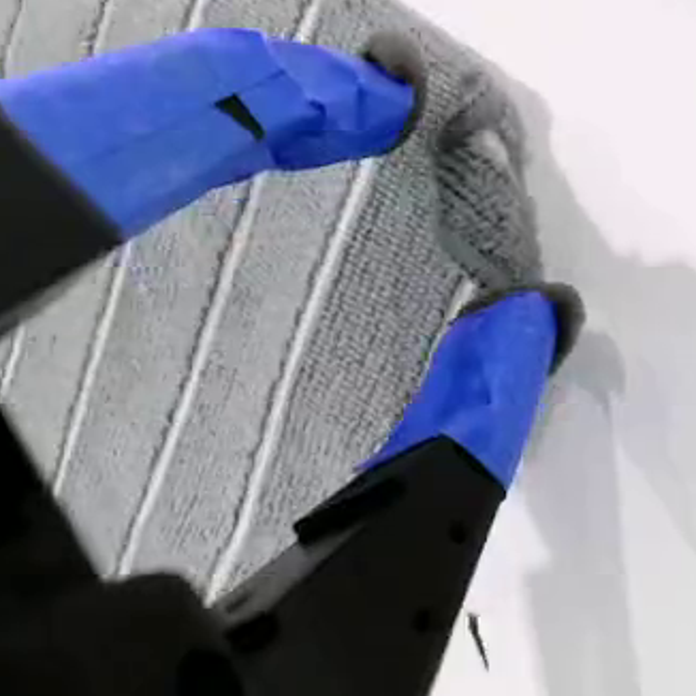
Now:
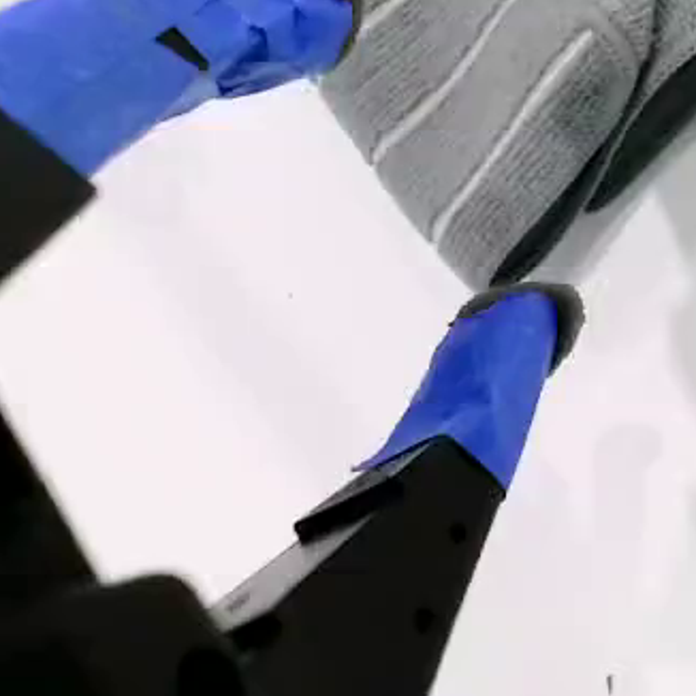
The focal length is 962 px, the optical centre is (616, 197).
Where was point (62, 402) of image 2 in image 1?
out of view
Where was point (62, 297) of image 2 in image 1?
out of view
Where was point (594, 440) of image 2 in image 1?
out of view
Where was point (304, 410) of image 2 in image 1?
out of view
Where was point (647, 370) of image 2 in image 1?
out of view
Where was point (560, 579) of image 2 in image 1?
out of view
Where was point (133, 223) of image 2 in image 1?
out of view
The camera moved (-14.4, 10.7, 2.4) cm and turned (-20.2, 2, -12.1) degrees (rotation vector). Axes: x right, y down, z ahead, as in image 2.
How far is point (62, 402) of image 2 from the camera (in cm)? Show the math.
Match in image 1: out of view, so can't triangulate
Depth by eye ≈ 35.2 cm
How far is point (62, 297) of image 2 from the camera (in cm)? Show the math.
Match in image 1: out of view, so can't triangulate
Depth by eye ≈ 34.0 cm
